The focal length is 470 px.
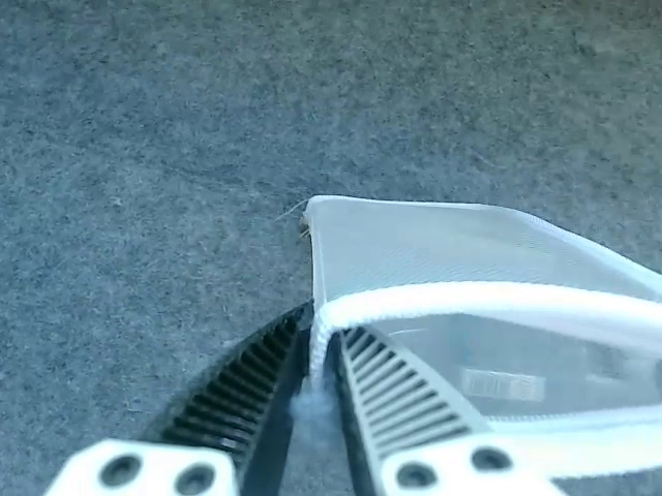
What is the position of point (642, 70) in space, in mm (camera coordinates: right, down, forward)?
(215, -122, 322)

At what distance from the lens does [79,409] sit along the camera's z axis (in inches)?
11.16

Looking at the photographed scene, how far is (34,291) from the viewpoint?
0.292 meters

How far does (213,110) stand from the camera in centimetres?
31.2

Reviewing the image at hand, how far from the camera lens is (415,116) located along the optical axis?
1.029ft

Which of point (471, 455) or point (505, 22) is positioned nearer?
point (471, 455)

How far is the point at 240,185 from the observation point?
0.306 m

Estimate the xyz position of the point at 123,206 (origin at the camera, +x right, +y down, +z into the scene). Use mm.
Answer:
(-133, -26, 302)

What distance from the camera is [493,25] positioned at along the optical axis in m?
0.323

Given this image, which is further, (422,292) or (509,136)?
(509,136)

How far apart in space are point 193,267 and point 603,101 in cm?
29.5

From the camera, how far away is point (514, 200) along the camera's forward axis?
1.012 ft

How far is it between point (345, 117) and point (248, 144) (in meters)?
0.067

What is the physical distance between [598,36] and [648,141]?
8.0 centimetres

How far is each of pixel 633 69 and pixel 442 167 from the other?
0.500ft

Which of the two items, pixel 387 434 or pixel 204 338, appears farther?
pixel 204 338

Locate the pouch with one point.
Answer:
(446, 249)

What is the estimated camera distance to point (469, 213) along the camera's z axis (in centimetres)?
29.6
